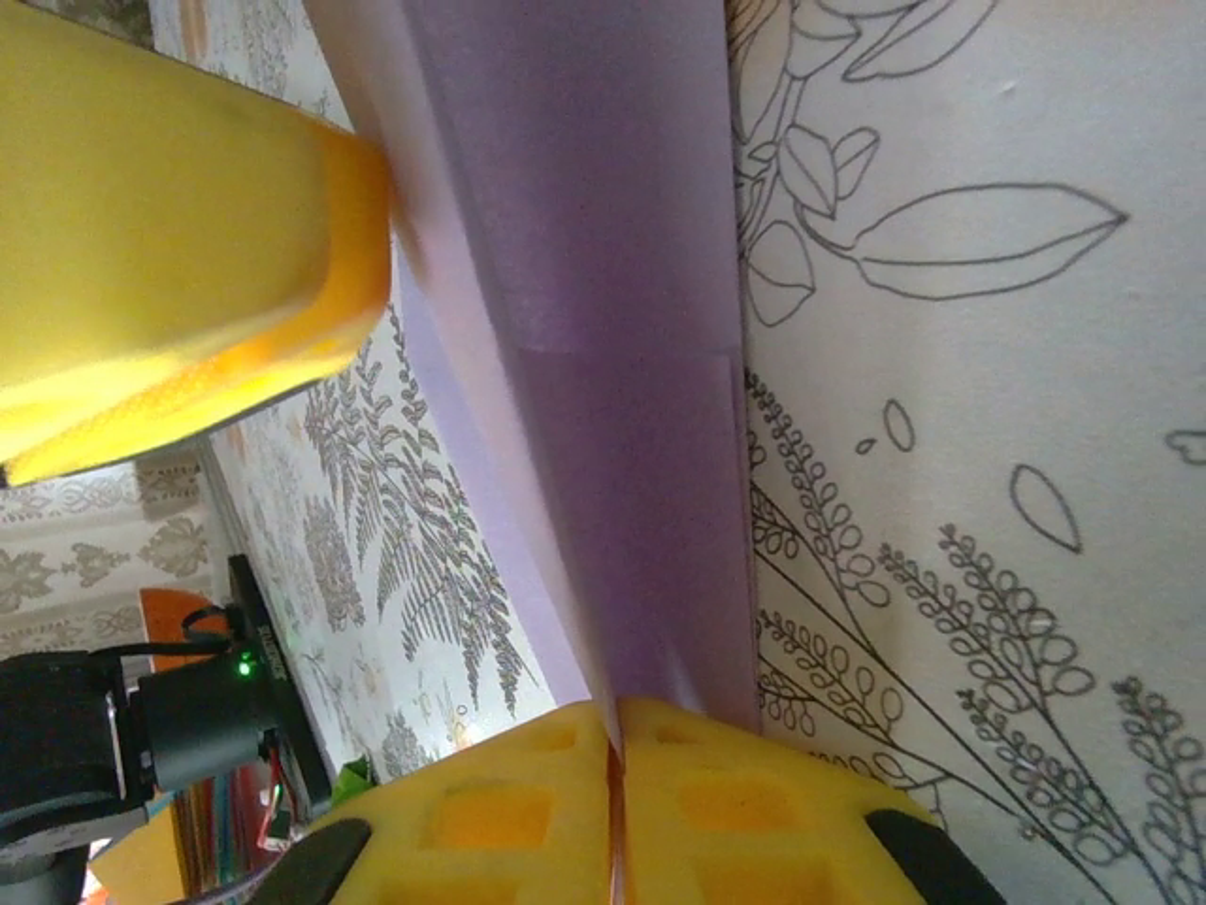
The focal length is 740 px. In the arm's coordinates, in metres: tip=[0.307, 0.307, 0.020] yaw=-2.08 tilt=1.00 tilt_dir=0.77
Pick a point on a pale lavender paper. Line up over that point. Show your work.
Pale lavender paper: at (551, 131)
Spot straight below the gripper: (672, 710)
Gap right in the picture ≈ 0.007 m (as if seen from straight overhead; perspective puts the point's pixel left of the landing spot)
Gap up in the picture ≈ 0.069 m
Picture right, in the arm's axes = (cos(yaw), sin(yaw)) = (cos(-2.08), sin(-2.08)) = (-0.487, -0.873)
Picture up, in the arm's axes = (-sin(yaw), cos(yaw)) = (0.873, -0.487)
Move = gap right · picture right + gap up · picture up = 0.007 · (-0.487, -0.873) + 0.069 · (0.873, -0.487) = (0.057, -0.040) m
New position = tip + move = (0.307, 0.307) + (0.057, -0.040) = (0.364, 0.267) m
Length of the move = √(0.057² + (-0.040)²) = 0.070 m
Already lined up (within 0.02 m)? 0.070 ≥ 0.02, so no
